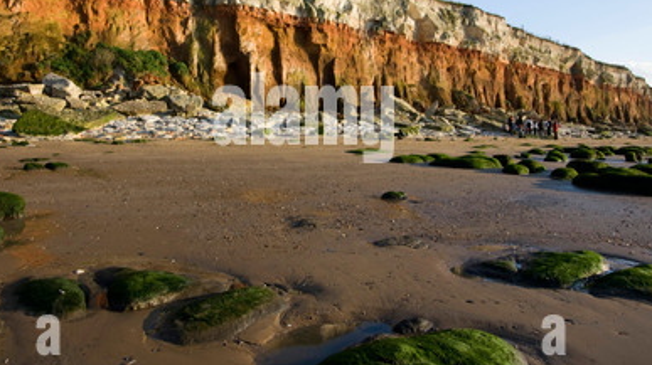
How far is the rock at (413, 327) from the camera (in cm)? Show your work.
Edge pixels: (391, 329), (434, 324)
Actual size ≈ 34.6 cm
Size in pixels = √((434 − 391)² + (329 − 324)²) = 43 px
Focal length ≈ 420 px
Depth = focal length × actual size / size in pixels = 420 × 34.6 / 43 = 338.0 cm
